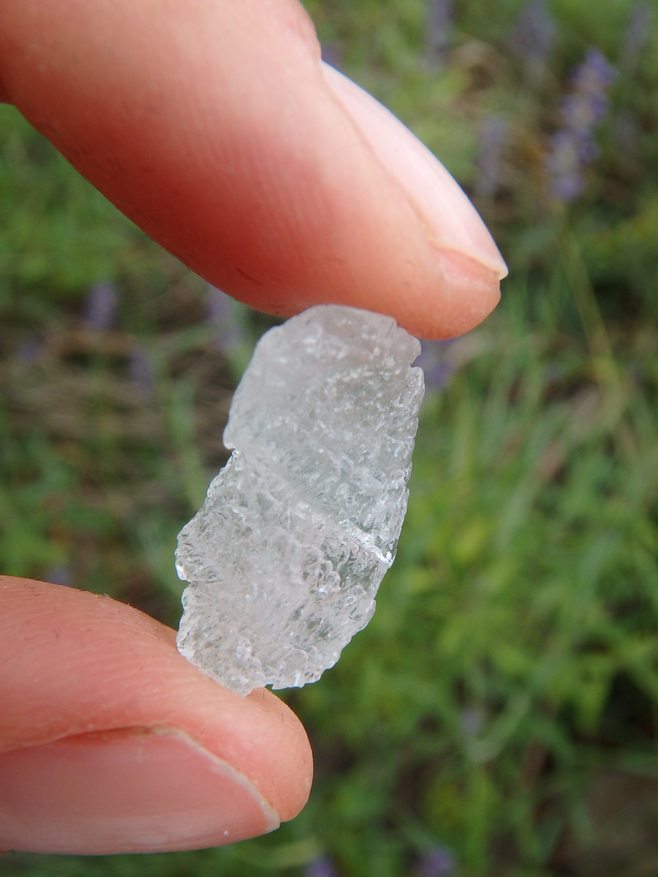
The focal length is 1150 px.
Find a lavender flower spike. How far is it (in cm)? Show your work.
Location: (579, 125)
Edges: (560, 199), (600, 52)
Apparent span = sqrt((600 - 560)^2 + (199 - 52)^2) = 152 px
Physical span: about 4.2 cm
Distance from the camera = focal length * physical span / apparent span = 1150 * 4.2 / 152 = 31.8 cm
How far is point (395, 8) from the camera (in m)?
0.380
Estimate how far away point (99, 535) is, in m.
0.327
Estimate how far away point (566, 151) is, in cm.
31.7
